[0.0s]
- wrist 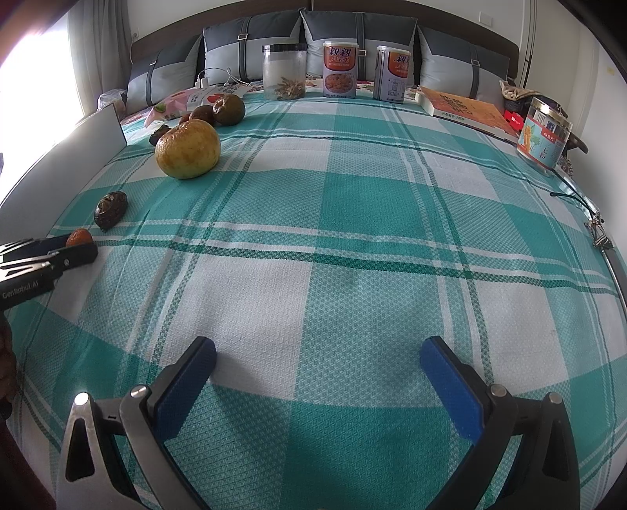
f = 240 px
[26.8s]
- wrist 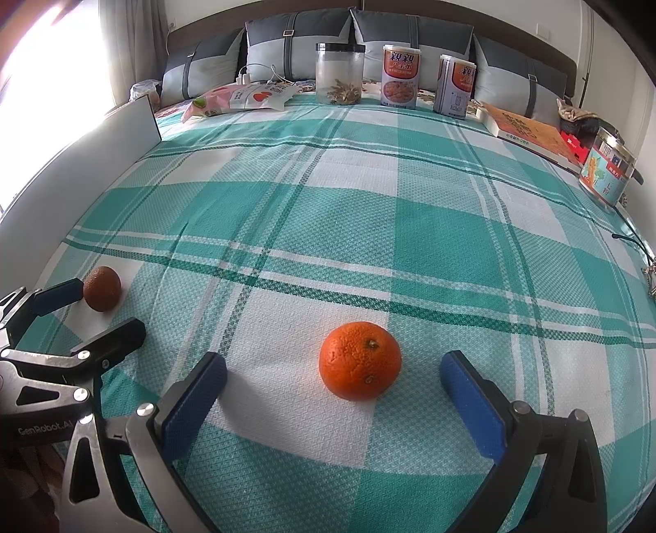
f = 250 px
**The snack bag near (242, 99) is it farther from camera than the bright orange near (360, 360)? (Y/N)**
Y

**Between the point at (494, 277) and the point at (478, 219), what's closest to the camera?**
The point at (494, 277)

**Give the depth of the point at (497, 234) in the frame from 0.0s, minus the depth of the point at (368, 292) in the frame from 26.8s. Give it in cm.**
2.4 centimeters

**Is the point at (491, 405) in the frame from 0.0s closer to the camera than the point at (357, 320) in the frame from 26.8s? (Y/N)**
Y

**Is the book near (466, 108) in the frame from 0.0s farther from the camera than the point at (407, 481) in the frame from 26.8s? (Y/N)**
Y

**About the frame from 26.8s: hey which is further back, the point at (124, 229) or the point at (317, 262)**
The point at (124, 229)

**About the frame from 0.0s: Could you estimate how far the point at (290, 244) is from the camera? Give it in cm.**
14.8 centimeters

